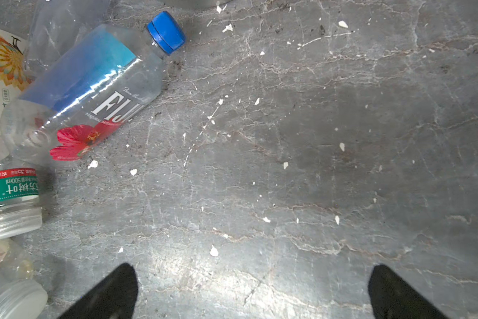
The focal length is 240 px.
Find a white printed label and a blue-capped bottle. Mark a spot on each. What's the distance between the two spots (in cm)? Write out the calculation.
White printed label: pixel (12, 82), depth ≈ 24.9 cm
Blue-capped bottle: pixel (105, 79), depth ≈ 20.1 cm
Offset in the image plane ≈ 12.7 cm
Depth offset = 24.9 - 20.1 = 4.8 cm
Straight-line distance = √(offset in the image plane² + depth offset²) = √(12.7² + 4.8²) = 13.6 cm
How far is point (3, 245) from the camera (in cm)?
24.3
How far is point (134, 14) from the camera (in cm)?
27.8
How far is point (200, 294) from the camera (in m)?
0.21
